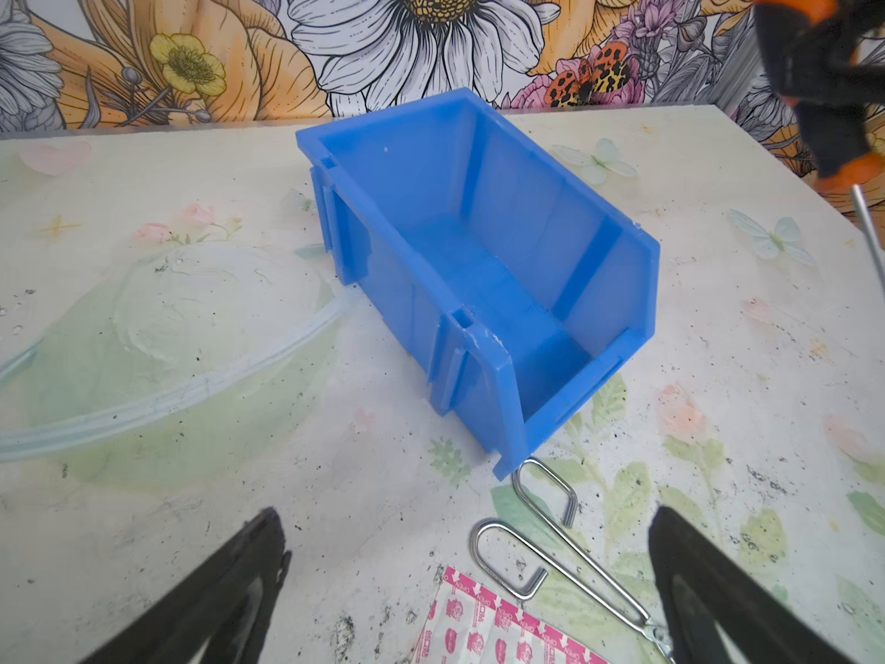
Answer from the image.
How far are the pincers' tips from the screwdriver at 848,162?
1: 10.5 inches
2: 15.7 inches
3: 4.7 inches
4: 7.0 inches
4: 7.0 inches

For alignment with the blue bin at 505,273, would you move the gripper left or right?
1: right
2: left
1: right

How far away is the pink-and-white packet from the hand's fingertips?
1: 3.6 inches
2: 6.4 inches
2: 6.4 inches

What forward distance along the approach axis separates the fingertips from the blue bin?
1: 11.0 inches
2: 5.4 inches
1: 11.0 inches

